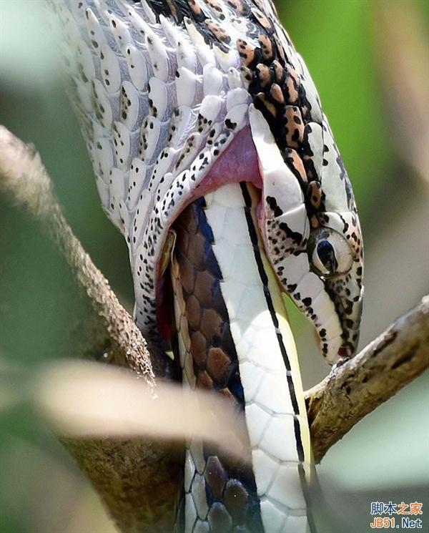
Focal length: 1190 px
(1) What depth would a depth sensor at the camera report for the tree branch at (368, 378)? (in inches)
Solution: The camera is 5.9 inches from the tree branch at (368, 378).
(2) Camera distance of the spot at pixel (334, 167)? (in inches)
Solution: About 7.0 inches.
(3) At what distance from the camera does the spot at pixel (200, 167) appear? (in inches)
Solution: Roughly 6.8 inches.
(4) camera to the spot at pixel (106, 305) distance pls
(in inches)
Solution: Somewhere near 6.2 inches.
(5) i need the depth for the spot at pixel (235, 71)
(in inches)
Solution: 6.8 inches from the camera.
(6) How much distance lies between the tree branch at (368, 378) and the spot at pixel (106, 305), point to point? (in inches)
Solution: I'd say 1.4 inches.
